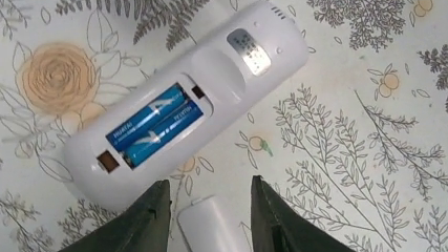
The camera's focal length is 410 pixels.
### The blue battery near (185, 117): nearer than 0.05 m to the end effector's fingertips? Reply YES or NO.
NO

